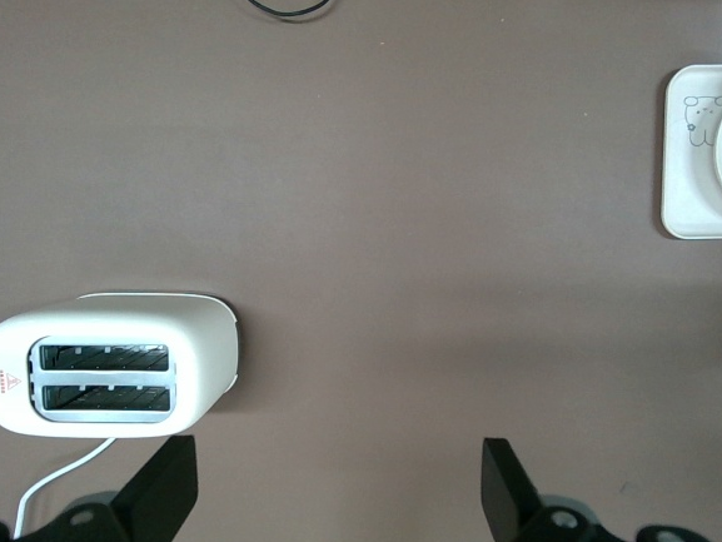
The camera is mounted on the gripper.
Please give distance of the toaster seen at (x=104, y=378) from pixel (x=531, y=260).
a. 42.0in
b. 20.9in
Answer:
b. 20.9in
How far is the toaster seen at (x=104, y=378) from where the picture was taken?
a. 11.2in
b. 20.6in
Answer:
b. 20.6in
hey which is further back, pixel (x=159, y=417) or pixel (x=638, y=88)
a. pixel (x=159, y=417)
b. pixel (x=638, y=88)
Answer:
b. pixel (x=638, y=88)
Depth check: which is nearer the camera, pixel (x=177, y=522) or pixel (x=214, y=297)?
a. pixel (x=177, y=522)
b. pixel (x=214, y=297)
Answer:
a. pixel (x=177, y=522)
